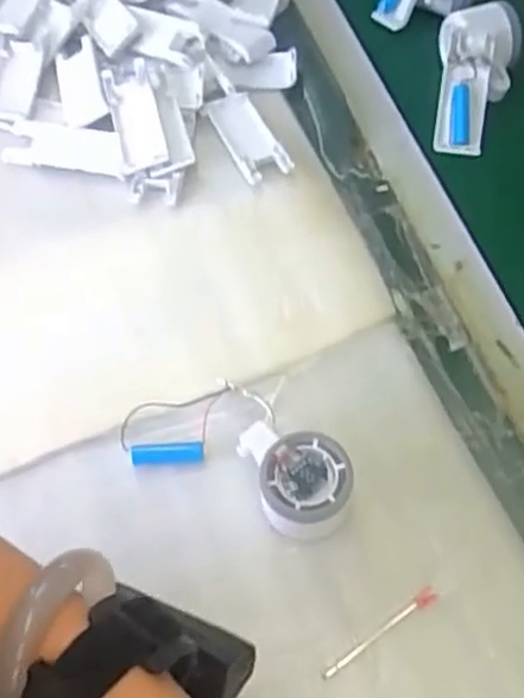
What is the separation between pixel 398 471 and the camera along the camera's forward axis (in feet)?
1.717

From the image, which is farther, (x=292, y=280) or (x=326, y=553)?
(x=292, y=280)

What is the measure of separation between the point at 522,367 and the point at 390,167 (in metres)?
0.212

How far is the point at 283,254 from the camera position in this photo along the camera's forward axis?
0.602 meters

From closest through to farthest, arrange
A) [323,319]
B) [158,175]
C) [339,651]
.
1. [339,651]
2. [323,319]
3. [158,175]

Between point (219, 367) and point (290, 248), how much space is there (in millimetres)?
117

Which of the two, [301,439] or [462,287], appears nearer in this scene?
[301,439]

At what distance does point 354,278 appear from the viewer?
589mm

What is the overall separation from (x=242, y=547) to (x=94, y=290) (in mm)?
235

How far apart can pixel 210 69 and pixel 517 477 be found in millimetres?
440

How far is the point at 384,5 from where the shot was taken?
2.551ft

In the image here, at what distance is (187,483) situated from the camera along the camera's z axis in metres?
0.521

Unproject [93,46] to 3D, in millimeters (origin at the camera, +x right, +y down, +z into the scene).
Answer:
(-154, -275, 719)

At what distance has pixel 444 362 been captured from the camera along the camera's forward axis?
1.890 ft

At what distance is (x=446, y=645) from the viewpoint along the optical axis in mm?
458

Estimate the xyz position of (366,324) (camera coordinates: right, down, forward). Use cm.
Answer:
(7.9, -1.8, 57.7)

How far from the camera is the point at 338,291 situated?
58.4cm

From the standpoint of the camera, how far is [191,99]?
0.684 metres

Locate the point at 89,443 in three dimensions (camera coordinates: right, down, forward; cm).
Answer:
(-12.0, 6.6, 53.4)

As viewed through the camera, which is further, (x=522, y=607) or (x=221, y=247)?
(x=221, y=247)

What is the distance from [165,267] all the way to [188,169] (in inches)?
4.09

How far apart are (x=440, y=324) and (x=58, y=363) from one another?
0.290 metres

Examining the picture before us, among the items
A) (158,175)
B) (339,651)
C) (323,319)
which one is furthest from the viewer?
(158,175)
